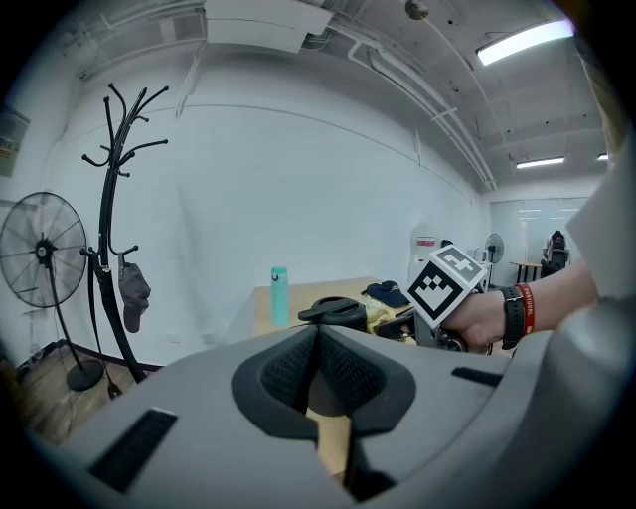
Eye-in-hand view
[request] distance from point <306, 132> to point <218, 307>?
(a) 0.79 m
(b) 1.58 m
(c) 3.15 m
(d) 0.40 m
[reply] (b)
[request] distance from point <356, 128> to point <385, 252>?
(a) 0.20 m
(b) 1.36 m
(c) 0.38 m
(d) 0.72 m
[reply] (b)
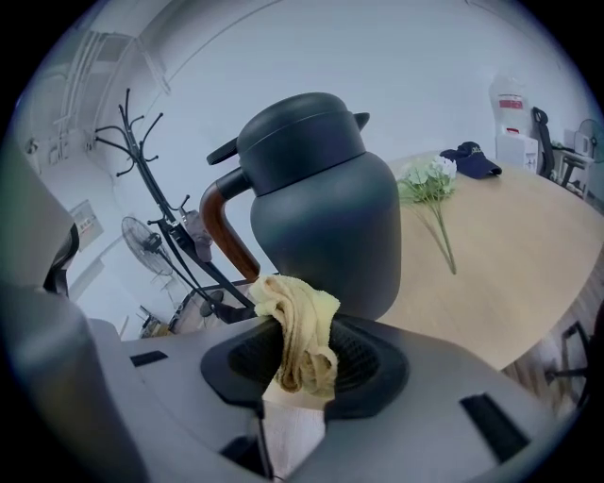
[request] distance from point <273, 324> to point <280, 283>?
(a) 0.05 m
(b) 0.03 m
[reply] (b)
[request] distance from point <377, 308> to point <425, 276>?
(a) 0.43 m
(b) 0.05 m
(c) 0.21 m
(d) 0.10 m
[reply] (d)
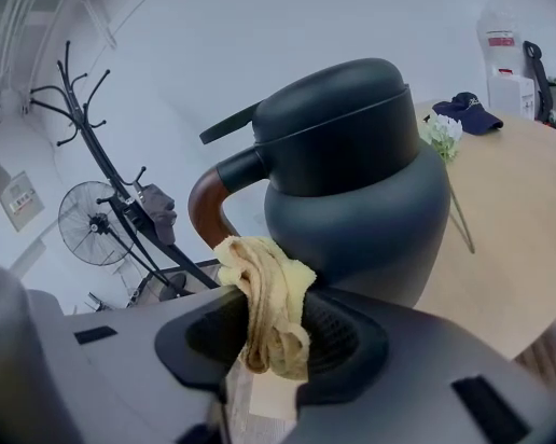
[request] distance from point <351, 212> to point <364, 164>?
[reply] 0.02 m
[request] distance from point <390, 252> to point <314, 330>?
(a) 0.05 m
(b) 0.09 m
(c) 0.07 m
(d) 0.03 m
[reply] (c)
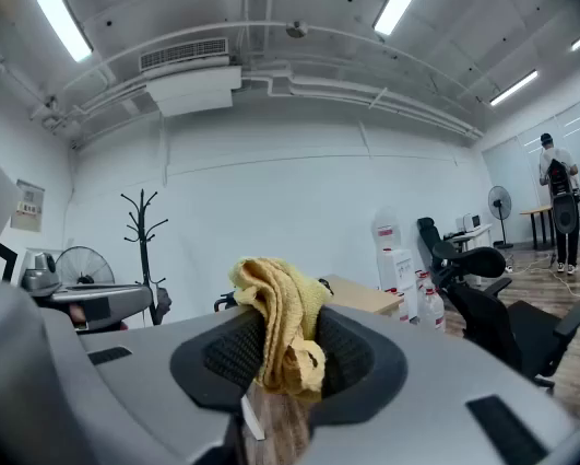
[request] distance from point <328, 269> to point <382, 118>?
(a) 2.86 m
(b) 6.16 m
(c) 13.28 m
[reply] (a)
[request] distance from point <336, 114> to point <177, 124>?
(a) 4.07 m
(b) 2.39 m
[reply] (b)
